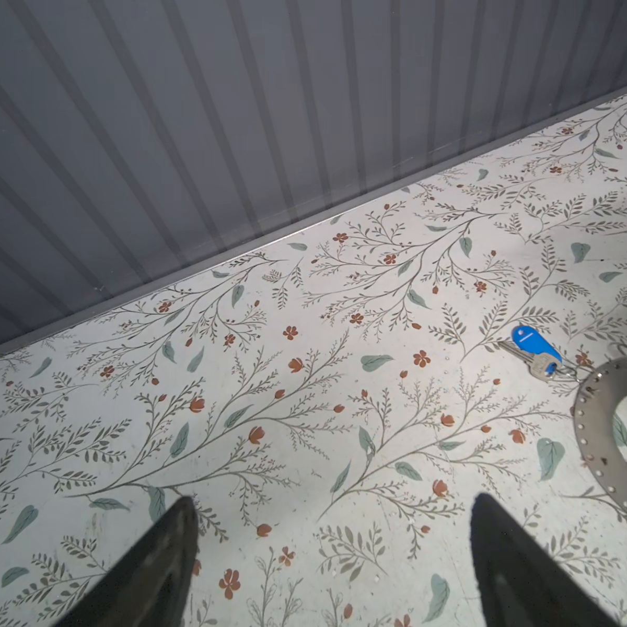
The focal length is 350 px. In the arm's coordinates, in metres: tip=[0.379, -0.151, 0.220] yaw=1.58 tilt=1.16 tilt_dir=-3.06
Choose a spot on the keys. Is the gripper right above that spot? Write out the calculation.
Keys: pixel (538, 367)
Spot straight below the gripper: (380, 583)
Error right in the picture ≈ 0.159 m
Error up in the picture ≈ 0.146 m
Picture right, in the arm's axes = (cos(yaw), sin(yaw)) = (cos(1.58), sin(1.58)) = (-0.009, 1.000)
Picture up, in the arm's axes = (-sin(yaw), cos(yaw)) = (-1.000, -0.009)
Move = error right · picture right + error up · picture up = 0.159 · (-0.009, 1.000) + 0.146 · (-1.000, -0.009) = (-0.147, 0.158) m
New position = tip + move = (0.379, -0.151) + (-0.147, 0.158) = (0.232, 0.007) m
Distance to move = √((-0.147)² + 0.158²) = 0.216 m
Lined up (within 0.02 m)? 0.216 ≥ 0.02, so no
